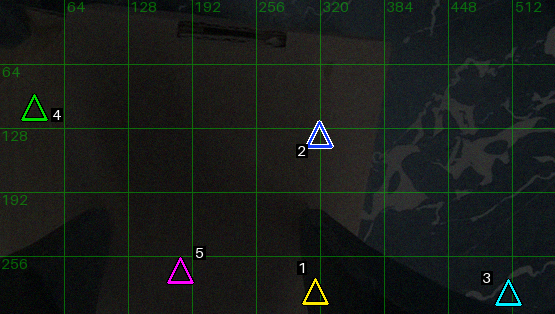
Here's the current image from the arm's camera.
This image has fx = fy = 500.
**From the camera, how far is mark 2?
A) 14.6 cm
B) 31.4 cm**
A

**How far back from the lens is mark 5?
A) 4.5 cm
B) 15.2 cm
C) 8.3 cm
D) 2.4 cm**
B

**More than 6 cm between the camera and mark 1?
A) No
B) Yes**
B

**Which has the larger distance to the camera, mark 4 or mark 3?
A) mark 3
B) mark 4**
A

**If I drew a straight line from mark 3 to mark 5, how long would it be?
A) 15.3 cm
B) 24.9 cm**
A

